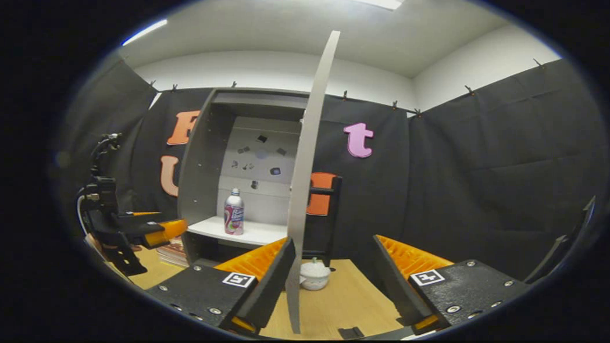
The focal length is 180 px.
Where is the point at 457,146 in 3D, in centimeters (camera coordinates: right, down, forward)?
(87.8, -17.9, 71.3)

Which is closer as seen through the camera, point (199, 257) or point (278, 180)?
point (199, 257)

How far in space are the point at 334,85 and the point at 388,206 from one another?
1.294 metres

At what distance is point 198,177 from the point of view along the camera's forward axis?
58.0 cm

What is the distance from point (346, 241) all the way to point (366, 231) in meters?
0.145

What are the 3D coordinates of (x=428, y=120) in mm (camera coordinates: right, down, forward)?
(867, -434, 980)

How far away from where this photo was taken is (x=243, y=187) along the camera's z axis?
84.6 centimetres

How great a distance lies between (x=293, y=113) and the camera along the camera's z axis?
701mm

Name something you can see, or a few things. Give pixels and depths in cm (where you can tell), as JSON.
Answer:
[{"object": "wooden table", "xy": [347, 302], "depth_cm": 43.8}, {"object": "small white lidded pot", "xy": [314, 274]}]

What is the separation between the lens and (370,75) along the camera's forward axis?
5.097 ft

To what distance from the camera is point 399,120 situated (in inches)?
43.16

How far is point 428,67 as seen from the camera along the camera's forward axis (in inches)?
49.02

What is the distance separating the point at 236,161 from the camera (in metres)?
0.851

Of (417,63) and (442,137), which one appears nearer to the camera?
(442,137)

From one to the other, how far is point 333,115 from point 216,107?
77.8 centimetres

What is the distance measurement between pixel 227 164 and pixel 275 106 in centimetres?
42.9

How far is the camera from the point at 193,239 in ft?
1.654
